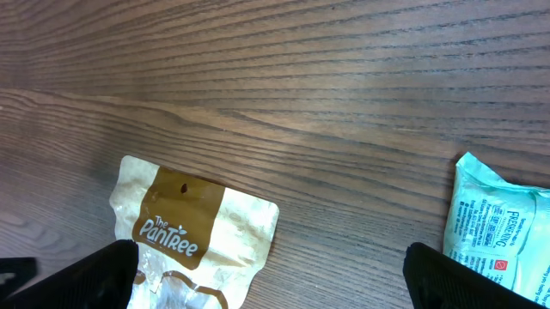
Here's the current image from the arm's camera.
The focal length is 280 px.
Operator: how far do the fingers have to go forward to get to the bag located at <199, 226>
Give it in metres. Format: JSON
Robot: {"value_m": 0.099}
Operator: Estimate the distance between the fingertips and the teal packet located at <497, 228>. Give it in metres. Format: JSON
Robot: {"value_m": 0.110}
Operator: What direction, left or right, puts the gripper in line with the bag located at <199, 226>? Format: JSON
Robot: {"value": "left"}
